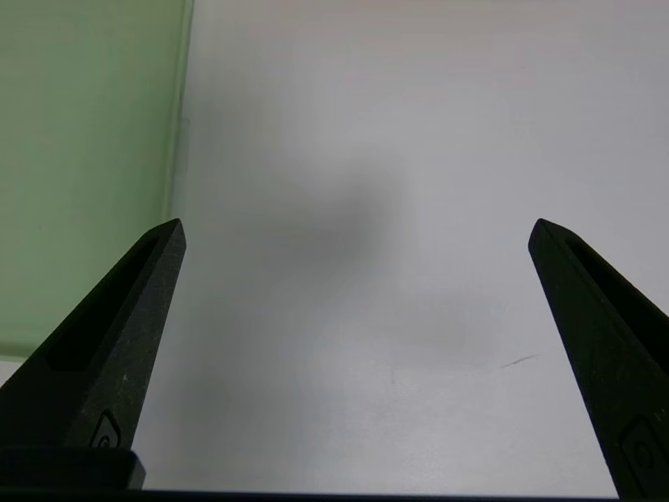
[request] How far apart, point to point, are the spot at pixel (221, 461) and the spot at pixel (425, 313)?
1: 13.6 cm
2: 22.4 cm
[reply] 1
[request] The spot at pixel (631, 361) further away than the spot at pixel (430, 423)?
1: Yes
2: No
[reply] 2
[request] Give an estimate of the distance between the spot at pixel (430, 423) and the spot at pixel (33, 42).
1: 31.2 cm
2: 15.9 cm
3: 61.5 cm
[reply] 1
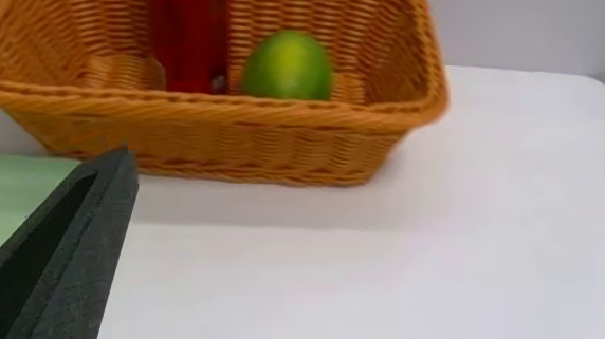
[request] How far apart, point to point, are the spot at pixel (586, 183) and the spot at pixel (313, 21)?
1: 243.3 cm
2: 113.0 cm
3: 52.5 cm
4: 24.4 cm
[reply] 4
[request] The spot at pixel (434, 55) further away than the spot at pixel (313, 21)?
1: Yes
2: No
[reply] 2
[request] Give an estimate of the distance between the spot at pixel (434, 55) and the spot at pixel (182, 15).
1: 16.5 cm
2: 28.8 cm
3: 9.5 cm
[reply] 1
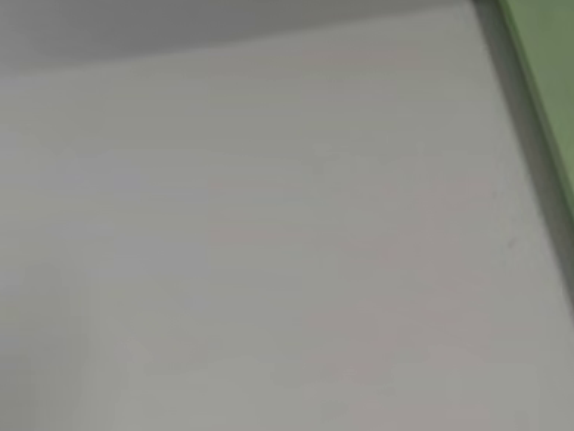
[request] How far apart, point to point, are the spot at pixel (397, 151) and the spot at pixel (434, 211)?
1: 1.8 cm
2: 2.8 cm
3: 4.6 cm
4: 7.3 cm
[reply] 2
[request] Give an estimate of the distance between the spot at pixel (500, 400) and the spot at pixel (84, 158).
1: 49.2 cm
2: 17.9 cm
3: 81.6 cm
4: 29.7 cm
[reply] 2
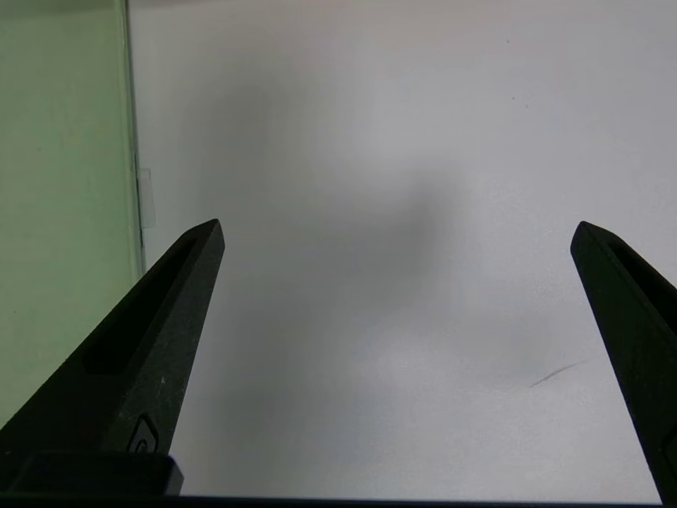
[request] How far apart, point to point, are the spot at pixel (297, 486) and the spot at pixel (46, 166)?
1: 9.6 cm
2: 21.1 cm
[reply] 2
[request] Give an estimate of the distance between the spot at pixel (387, 437) and the spot at pixel (496, 309).
1: 8.3 cm
2: 5.5 cm
[reply] 1
